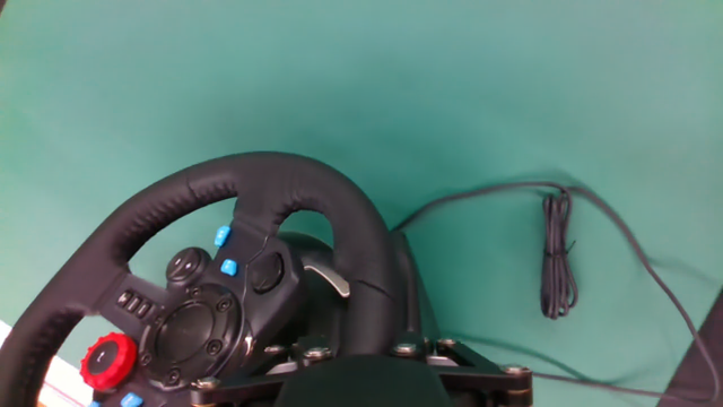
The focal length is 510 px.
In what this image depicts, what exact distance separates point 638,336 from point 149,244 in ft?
1.42

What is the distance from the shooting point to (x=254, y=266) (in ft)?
0.96

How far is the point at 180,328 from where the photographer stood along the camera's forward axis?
289 mm

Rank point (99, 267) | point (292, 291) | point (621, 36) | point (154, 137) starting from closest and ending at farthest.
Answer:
point (292, 291) → point (99, 267) → point (621, 36) → point (154, 137)

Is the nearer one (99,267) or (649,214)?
(99,267)

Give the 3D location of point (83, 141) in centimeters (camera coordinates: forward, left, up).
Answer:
(46.7, 25.8, 6.3)

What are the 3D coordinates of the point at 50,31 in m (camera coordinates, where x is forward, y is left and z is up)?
(0.459, 0.284, 0.162)

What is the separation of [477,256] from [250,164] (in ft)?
0.68

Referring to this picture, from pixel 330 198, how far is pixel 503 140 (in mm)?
185

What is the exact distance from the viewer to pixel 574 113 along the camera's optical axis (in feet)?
1.33

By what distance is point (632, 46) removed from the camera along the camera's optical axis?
394 millimetres

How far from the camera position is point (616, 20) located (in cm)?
39.3

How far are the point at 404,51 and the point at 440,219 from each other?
14.2 cm

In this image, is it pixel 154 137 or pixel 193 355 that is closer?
pixel 193 355

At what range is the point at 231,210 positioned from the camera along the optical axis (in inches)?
18.03

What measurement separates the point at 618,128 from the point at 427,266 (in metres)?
0.19

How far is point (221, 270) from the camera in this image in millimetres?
298

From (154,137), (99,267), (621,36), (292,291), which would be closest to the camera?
(292,291)

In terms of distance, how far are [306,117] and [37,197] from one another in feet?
0.88

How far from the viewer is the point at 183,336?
28.7cm

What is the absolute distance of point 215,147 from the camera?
1.478 ft

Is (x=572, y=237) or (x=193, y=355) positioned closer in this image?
(x=193, y=355)

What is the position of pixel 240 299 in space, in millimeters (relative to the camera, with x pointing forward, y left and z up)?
(288, 71, -50)
